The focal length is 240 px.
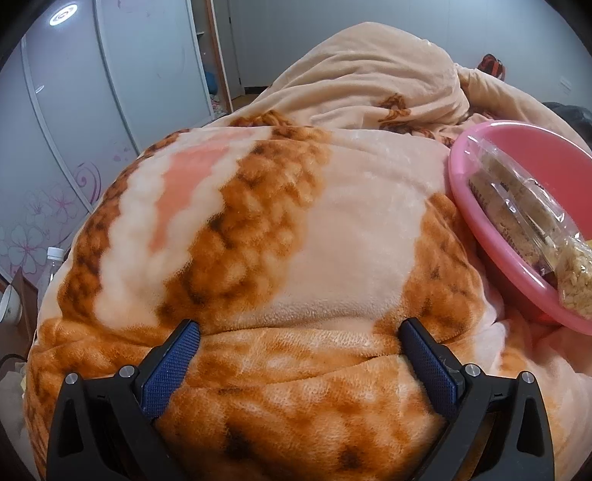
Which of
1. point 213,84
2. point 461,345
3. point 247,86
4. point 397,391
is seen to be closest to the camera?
point 397,391

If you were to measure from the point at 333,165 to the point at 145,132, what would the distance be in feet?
6.02

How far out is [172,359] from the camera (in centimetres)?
7.4

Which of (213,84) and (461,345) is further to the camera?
(213,84)

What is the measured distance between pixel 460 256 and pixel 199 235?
7.01 inches

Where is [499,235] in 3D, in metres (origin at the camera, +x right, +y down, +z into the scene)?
(0.166, -0.006, 0.138)

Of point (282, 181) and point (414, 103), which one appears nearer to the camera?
point (282, 181)

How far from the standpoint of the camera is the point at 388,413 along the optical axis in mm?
61

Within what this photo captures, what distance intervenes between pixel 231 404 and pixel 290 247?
0.247 feet

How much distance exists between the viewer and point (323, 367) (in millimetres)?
82

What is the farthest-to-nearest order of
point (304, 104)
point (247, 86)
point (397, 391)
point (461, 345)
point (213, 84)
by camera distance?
1. point (247, 86)
2. point (213, 84)
3. point (304, 104)
4. point (461, 345)
5. point (397, 391)

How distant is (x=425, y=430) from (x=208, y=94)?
2279mm

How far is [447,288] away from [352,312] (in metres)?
0.07

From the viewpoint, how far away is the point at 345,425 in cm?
5.8

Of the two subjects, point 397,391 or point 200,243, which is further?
point 200,243

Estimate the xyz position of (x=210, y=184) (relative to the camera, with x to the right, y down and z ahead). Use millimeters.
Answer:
(-51, -34, 133)

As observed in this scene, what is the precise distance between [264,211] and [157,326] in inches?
3.22

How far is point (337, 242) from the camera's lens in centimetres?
11.5

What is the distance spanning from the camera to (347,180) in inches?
5.43

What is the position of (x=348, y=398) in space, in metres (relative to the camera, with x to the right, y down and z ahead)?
(0.019, 0.056, 0.068)

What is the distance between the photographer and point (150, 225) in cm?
11.8

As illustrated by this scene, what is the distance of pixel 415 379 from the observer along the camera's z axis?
0.07m

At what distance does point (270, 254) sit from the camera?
0.11 meters
